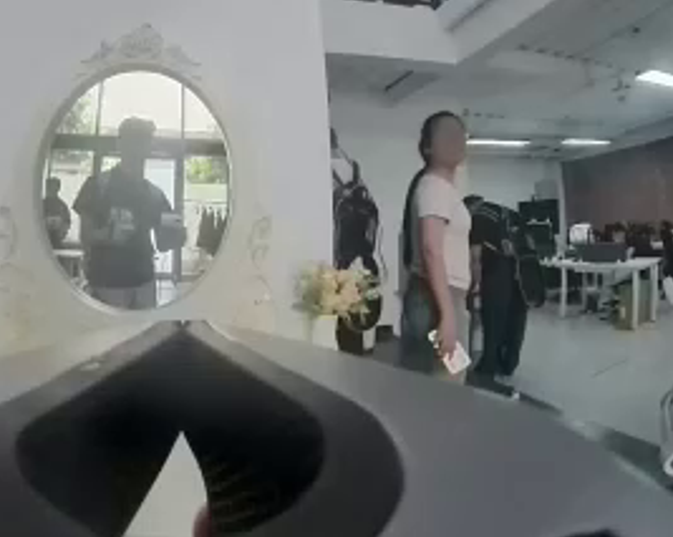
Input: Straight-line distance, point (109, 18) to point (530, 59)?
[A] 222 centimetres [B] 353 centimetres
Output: B
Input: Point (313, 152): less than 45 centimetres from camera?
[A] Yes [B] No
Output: B
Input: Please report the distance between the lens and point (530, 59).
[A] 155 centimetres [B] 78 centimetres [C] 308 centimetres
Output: C
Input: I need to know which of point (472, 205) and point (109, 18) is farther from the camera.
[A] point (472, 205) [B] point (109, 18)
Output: A
